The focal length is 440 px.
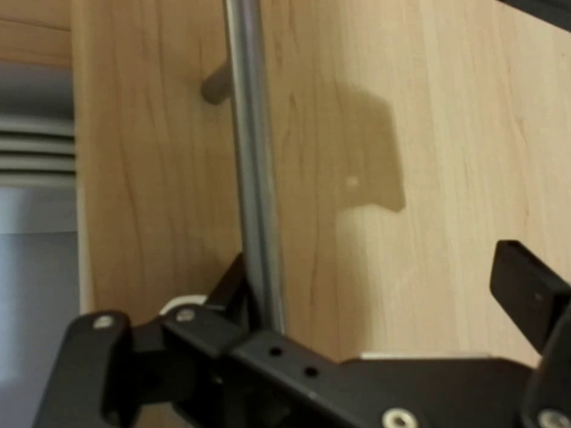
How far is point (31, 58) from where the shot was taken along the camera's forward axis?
0.174 meters

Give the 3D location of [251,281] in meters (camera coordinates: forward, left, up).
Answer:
(0.134, 0.010, -0.020)

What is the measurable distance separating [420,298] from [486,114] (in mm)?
130

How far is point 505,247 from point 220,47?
0.478 ft

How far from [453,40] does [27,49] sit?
0.231m

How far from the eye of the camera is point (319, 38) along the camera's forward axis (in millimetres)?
225

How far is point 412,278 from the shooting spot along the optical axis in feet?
0.767

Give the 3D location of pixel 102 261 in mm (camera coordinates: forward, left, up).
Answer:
(165, 68, -18)

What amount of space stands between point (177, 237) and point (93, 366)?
89 mm

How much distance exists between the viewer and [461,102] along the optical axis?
0.270 meters

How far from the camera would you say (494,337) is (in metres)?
0.258

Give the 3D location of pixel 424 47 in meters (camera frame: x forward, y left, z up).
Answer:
(0.259, -0.082, 0.098)

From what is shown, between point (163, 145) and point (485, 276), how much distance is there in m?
0.197

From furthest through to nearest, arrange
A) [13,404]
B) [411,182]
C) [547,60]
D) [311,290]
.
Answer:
[13,404]
[547,60]
[411,182]
[311,290]

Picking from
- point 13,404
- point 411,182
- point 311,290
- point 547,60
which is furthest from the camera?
point 13,404

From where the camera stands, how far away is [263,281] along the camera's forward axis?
0.438ft

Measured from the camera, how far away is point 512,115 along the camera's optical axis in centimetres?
29.2

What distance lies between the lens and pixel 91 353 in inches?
3.82

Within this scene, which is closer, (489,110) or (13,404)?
(489,110)

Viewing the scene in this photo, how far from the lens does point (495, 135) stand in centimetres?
28.1

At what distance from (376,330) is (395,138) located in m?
0.103
